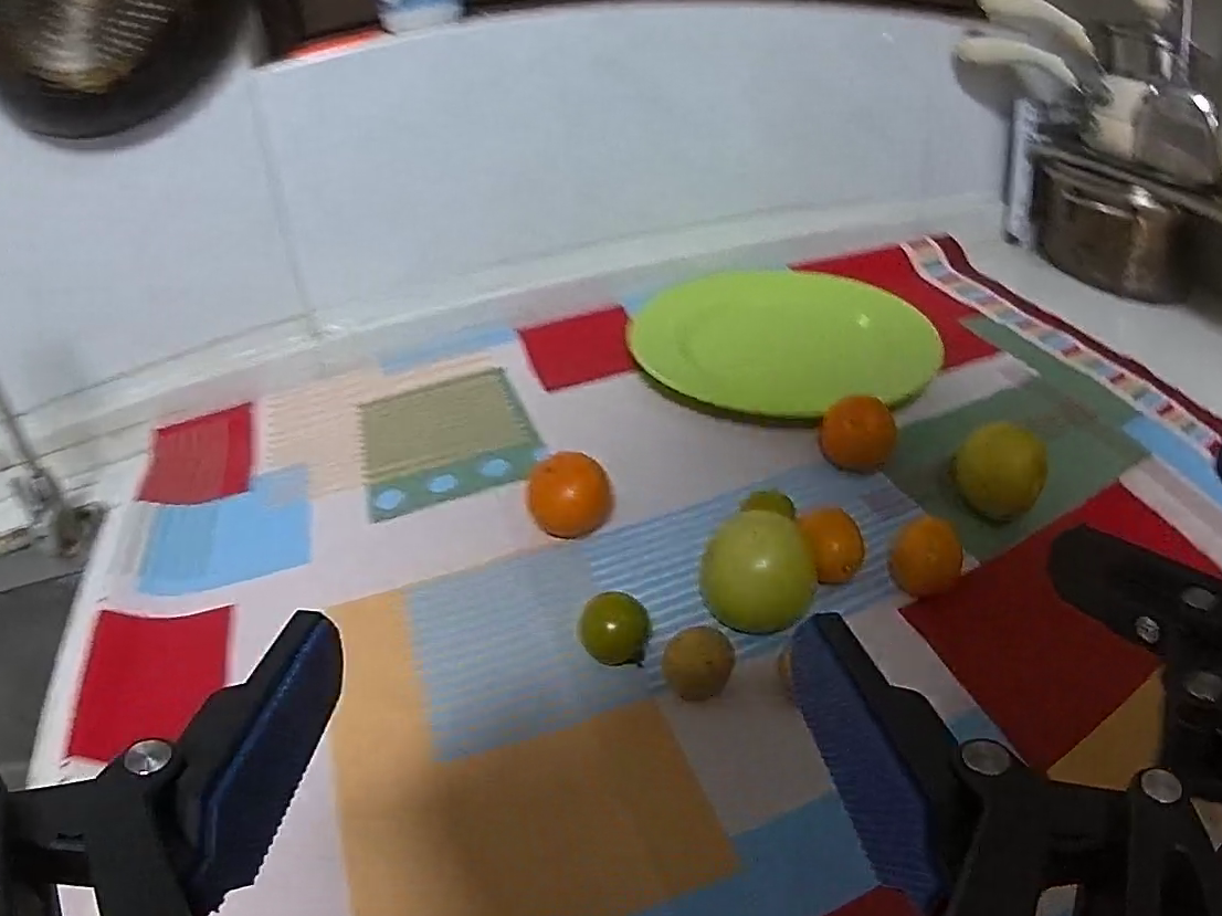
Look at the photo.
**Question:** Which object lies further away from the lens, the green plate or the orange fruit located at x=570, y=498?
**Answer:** the green plate

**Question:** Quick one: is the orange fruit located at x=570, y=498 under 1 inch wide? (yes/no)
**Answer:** No.

